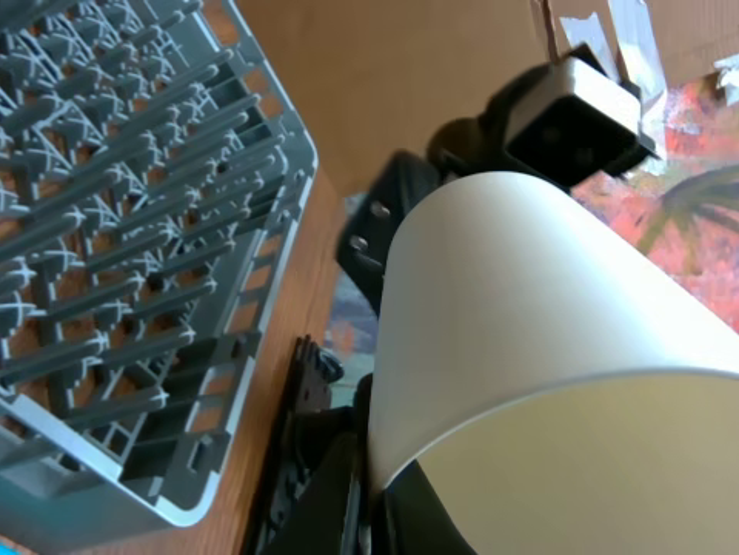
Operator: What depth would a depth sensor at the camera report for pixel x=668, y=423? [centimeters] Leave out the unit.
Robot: 9.9
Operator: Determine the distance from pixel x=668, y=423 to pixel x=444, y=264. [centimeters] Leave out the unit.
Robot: 5.5
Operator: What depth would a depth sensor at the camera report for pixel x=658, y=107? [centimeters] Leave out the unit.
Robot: 89.3
